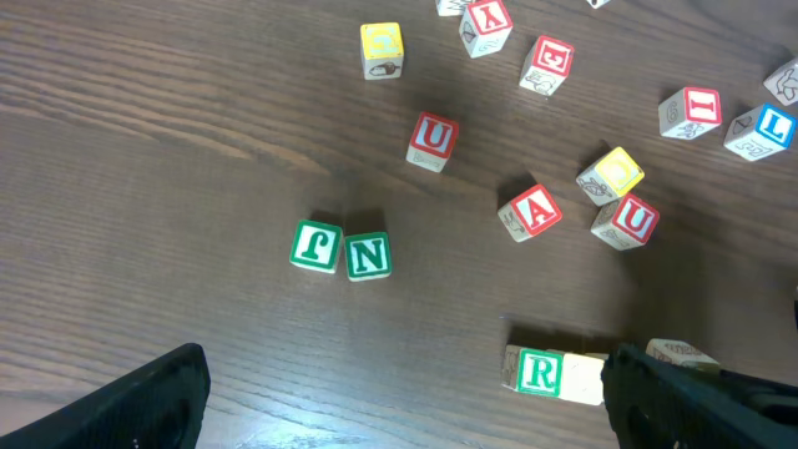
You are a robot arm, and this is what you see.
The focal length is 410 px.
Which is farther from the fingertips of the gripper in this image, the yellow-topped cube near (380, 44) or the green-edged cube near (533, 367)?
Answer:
the yellow-topped cube
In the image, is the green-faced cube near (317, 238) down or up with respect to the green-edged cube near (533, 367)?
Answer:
up
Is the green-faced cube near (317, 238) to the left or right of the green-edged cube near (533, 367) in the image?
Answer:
left
